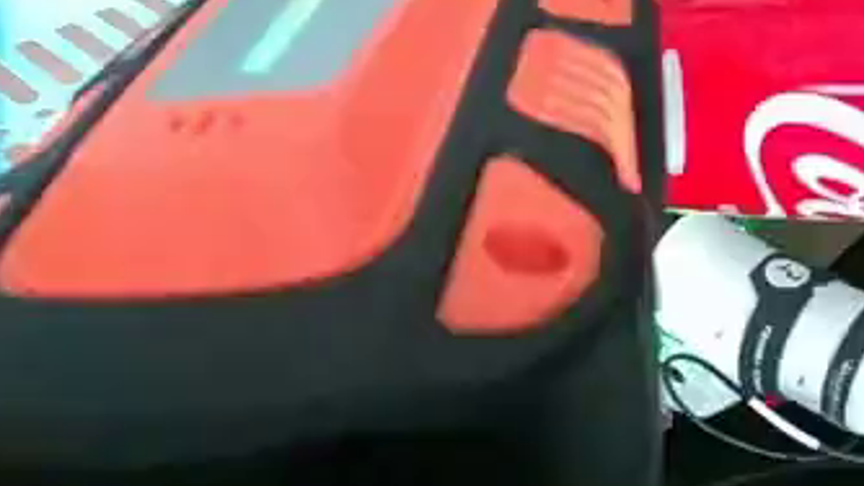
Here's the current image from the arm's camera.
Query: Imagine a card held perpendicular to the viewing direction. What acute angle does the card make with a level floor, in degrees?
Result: 50 deg.
